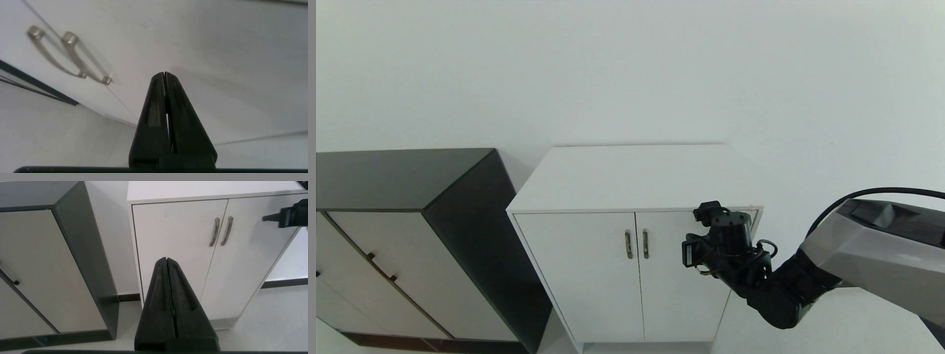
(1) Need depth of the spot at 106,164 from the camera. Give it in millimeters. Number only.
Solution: 781
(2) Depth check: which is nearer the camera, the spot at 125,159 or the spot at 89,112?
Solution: spot at 125,159
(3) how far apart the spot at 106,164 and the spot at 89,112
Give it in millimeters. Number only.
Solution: 301
